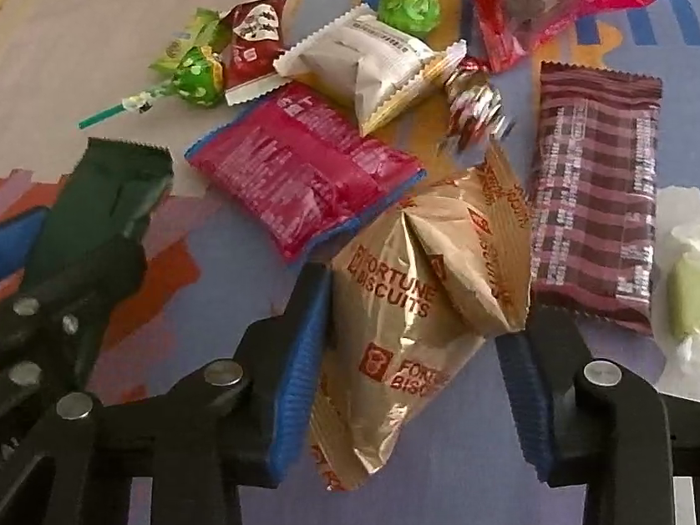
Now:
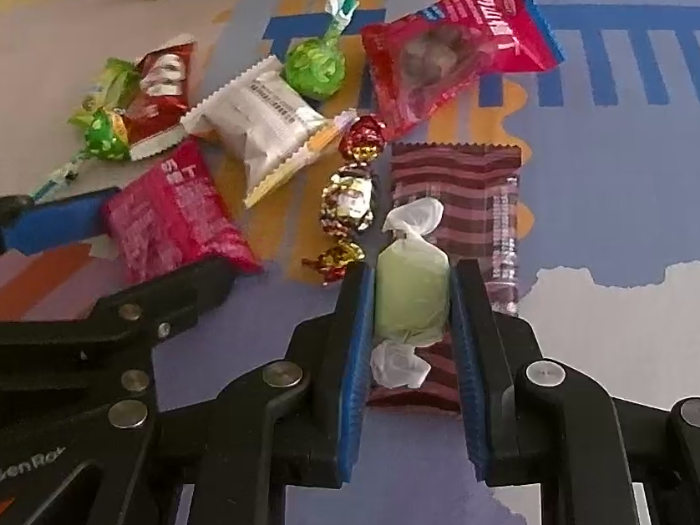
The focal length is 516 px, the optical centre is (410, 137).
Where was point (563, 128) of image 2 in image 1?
[660, 64]
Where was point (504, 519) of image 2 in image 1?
hidden
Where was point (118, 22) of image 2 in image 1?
out of view
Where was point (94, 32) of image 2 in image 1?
out of view
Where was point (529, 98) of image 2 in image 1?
[624, 37]
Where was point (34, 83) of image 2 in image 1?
[102, 39]
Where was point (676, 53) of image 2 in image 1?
out of view
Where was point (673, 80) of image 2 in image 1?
out of view
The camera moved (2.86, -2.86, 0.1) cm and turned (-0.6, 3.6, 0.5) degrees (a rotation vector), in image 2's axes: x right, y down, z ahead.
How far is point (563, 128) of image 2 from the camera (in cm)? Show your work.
Match in image 1: (660, 64)
Lens distortion: too large to triangulate
Depth by eye ≈ 19.3 cm
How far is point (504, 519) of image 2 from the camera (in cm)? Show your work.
Match in image 1: hidden, so can't triangulate
Depth by eye ≈ 11.5 cm
